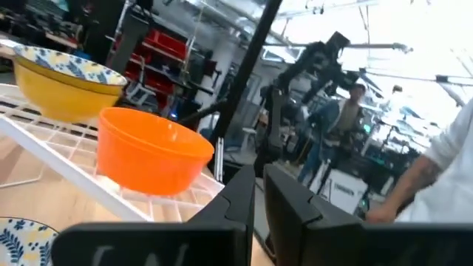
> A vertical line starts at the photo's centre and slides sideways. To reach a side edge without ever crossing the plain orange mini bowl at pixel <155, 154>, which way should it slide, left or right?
right
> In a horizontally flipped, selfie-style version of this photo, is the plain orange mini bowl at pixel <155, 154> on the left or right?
right
